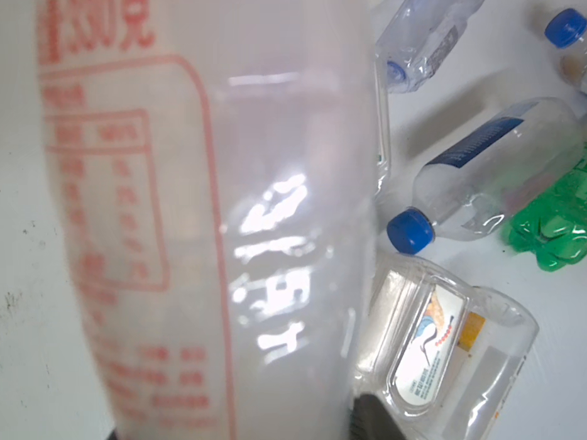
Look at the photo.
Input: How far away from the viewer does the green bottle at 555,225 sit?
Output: 34 cm
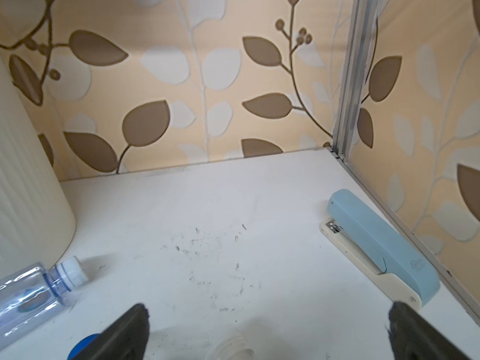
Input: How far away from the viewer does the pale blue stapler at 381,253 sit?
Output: 28 cm
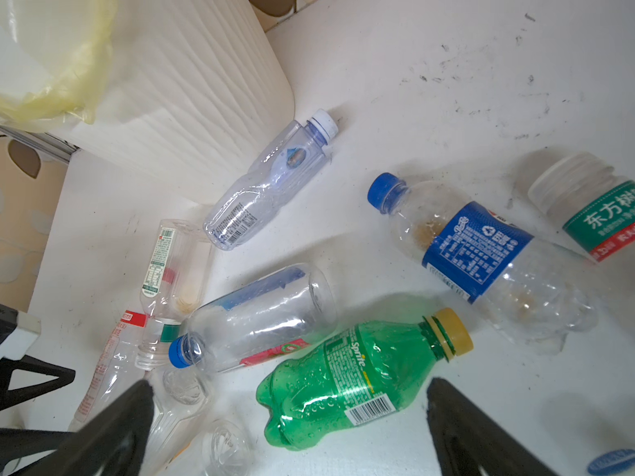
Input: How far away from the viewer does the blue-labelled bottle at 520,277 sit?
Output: 16 cm
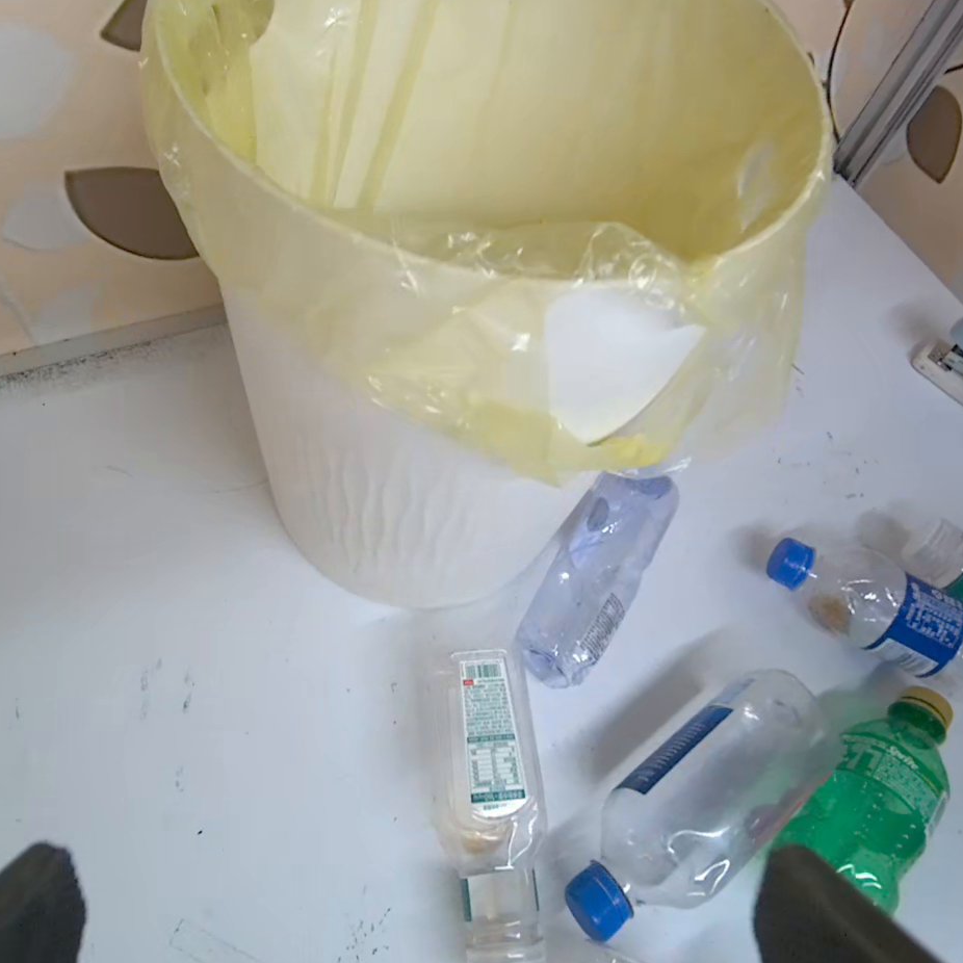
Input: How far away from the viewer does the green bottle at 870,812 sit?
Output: 38 cm
